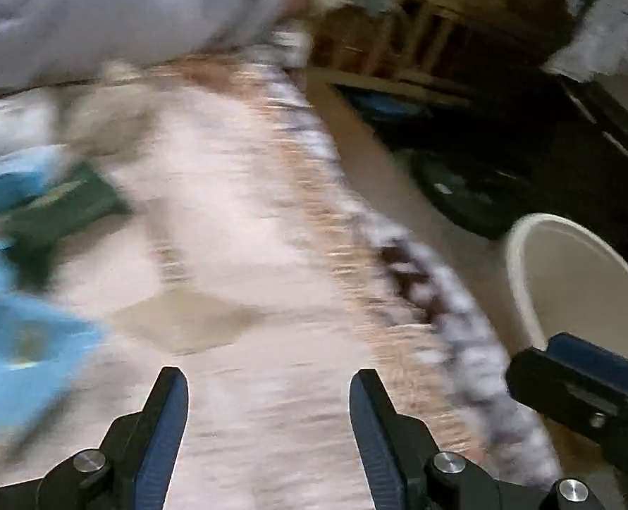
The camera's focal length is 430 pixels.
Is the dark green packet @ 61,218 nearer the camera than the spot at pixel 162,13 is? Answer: yes
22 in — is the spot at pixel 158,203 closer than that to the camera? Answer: yes
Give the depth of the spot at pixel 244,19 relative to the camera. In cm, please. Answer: That's 32.0 cm.
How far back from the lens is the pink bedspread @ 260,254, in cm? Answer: It's roughly 23.8 cm from the lens.
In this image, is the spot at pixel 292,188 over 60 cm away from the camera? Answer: no
